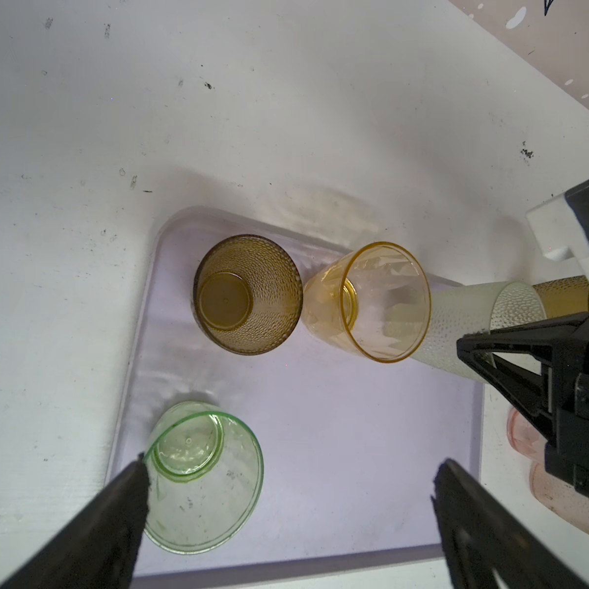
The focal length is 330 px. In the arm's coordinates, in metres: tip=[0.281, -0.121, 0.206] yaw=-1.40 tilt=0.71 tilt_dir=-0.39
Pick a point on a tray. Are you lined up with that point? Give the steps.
Tray: at (356, 424)
Where the gripper would land if it went straight down: (186, 383)
Offset right in the image ~ 0.162 m
Offset up in the image ~ -0.047 m
Image right, in the arm's axes = (cos(yaw), sin(yaw)) = (cos(-1.40), sin(-1.40)) = (0.170, -0.985)
Image up, in the arm's axes = (-sin(yaw), cos(yaw)) = (0.985, 0.170)
Move = offset right * image right + offset up * image up = 0.162 * (0.170, -0.985) + (-0.047) * (0.985, 0.170) = (-0.019, -0.168) m
New position = tip + move = (0.281, -0.121) + (-0.019, -0.168) = (0.262, -0.289) m
Length of the move = sqrt((-0.019)**2 + (-0.168)**2) = 0.169 m
Lined up (within 0.02 m)? 0.169 >= 0.02, so no
